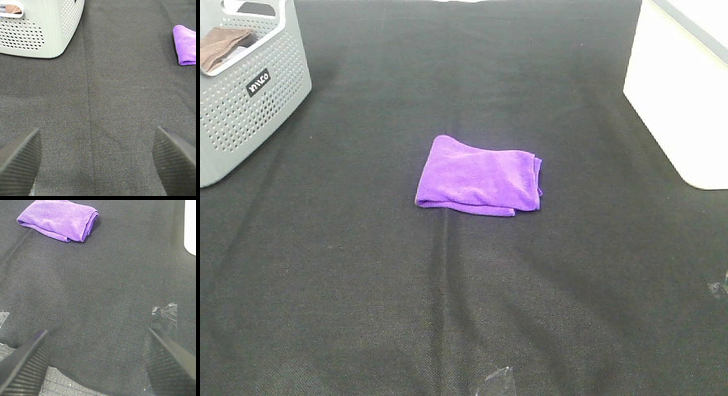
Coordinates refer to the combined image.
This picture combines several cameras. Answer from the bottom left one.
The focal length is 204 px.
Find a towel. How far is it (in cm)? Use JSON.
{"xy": [60, 219], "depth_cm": 50.0}
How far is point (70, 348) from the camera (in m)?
0.338
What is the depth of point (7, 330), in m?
0.354
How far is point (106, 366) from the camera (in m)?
0.323
